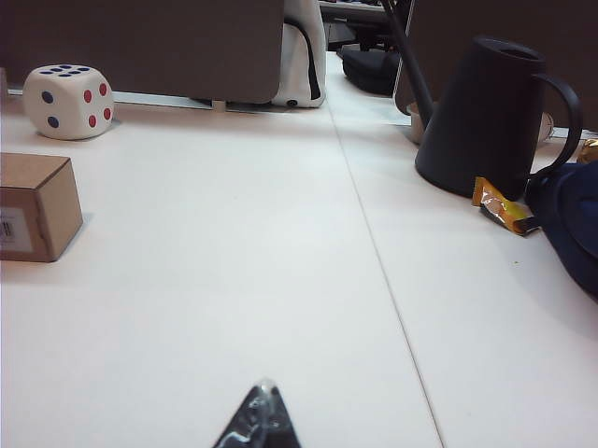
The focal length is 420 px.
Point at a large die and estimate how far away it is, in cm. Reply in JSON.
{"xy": [67, 97], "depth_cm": 52.9}
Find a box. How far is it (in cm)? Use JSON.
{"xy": [40, 209], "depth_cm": 32.3}
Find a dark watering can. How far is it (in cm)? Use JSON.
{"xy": [480, 133], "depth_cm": 49.6}
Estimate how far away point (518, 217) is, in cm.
47.7
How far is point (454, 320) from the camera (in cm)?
33.3
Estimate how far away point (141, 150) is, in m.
0.556
